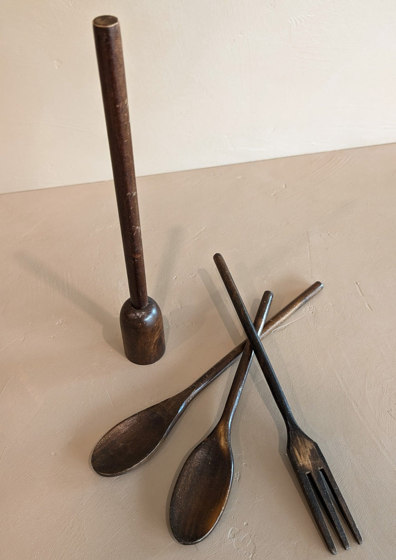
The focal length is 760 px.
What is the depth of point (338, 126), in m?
0.98
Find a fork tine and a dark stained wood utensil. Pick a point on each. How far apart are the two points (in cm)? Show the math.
Fork tine: pixel (317, 512), depth ≈ 59.4 cm
Dark stained wood utensil: pixel (124, 175), depth ≈ 57.9 cm
Gap in the image plane ≈ 30.2 cm
Depth gap = 59.4 - 57.9 = 1.5 cm
Distance = √(gap in the image plane² + depth gap²) = √(30.2² + 1.5²) = 30.2 cm
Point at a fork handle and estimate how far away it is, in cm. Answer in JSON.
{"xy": [255, 343], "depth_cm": 68.3}
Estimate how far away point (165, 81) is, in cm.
86.5
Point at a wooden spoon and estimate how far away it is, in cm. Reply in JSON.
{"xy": [212, 462], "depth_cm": 62.4}
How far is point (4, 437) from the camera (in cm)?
65.3
